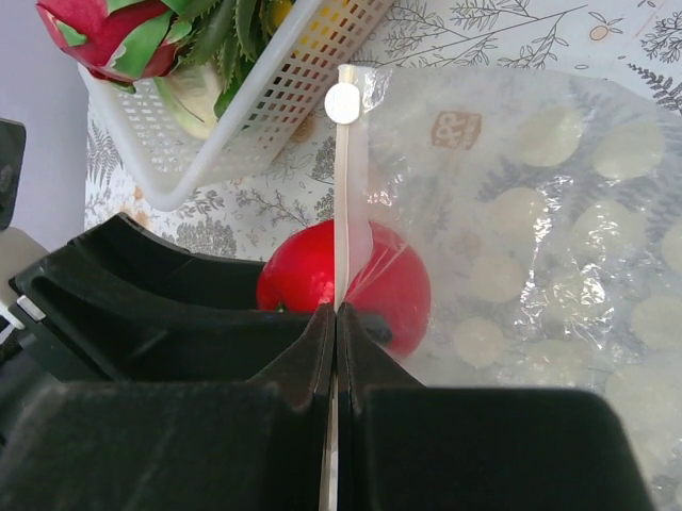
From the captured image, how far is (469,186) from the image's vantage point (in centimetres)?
29.5

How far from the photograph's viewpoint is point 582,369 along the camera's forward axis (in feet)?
0.856

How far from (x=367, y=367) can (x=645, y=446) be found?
244 millimetres

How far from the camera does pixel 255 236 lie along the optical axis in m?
0.407

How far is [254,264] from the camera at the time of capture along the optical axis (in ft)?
0.726

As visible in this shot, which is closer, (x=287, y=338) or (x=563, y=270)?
(x=287, y=338)

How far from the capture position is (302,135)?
366 mm

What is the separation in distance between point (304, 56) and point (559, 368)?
264 millimetres

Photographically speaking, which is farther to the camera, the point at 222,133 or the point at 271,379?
the point at 222,133

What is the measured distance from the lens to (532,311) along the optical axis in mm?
278

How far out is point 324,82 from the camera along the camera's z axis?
330 millimetres

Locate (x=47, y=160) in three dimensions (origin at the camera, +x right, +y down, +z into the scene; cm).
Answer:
(-43.1, -14.7, 60.6)

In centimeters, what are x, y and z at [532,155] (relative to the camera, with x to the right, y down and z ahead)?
(12.6, -6.9, 27.4)

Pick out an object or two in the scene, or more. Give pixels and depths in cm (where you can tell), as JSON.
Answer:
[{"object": "thin pale zipper strip", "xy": [341, 181]}, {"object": "white lattice plastic basket", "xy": [241, 122], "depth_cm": 26.9}]

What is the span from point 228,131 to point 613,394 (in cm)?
29.0

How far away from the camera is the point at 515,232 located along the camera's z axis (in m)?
0.283

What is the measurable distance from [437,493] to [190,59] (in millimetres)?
251
